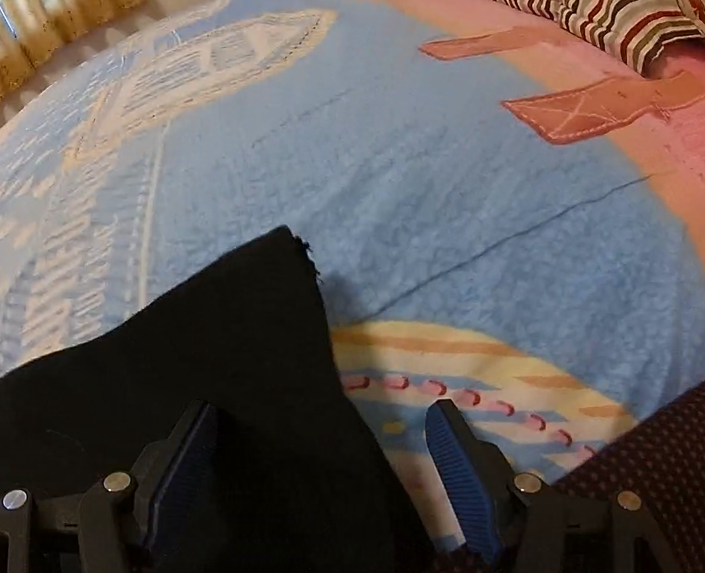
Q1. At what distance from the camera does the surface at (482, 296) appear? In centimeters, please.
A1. 13.0 centimeters

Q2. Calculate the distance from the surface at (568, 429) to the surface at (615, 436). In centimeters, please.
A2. 1.8 centimeters

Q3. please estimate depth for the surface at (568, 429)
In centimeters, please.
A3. 10.0 centimeters

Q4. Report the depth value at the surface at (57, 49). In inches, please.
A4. 50.3 inches

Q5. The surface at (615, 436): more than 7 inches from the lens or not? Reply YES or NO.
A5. NO

